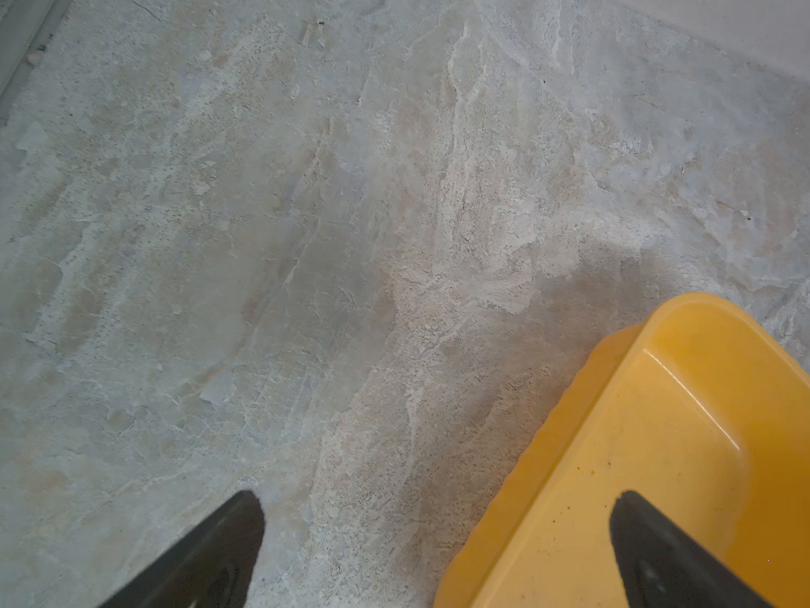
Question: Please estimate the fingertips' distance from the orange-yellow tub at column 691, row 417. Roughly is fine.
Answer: about 9 inches

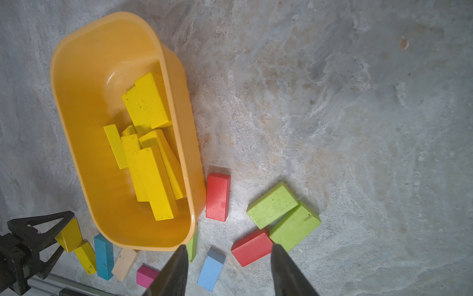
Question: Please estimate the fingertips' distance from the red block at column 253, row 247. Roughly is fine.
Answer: about 6 inches

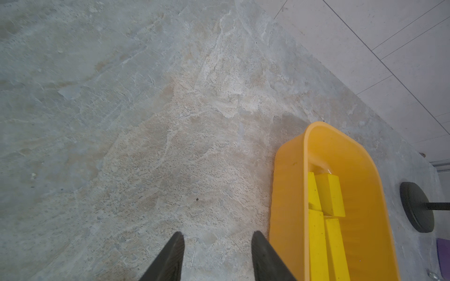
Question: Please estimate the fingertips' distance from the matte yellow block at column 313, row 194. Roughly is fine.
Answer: about 8 inches

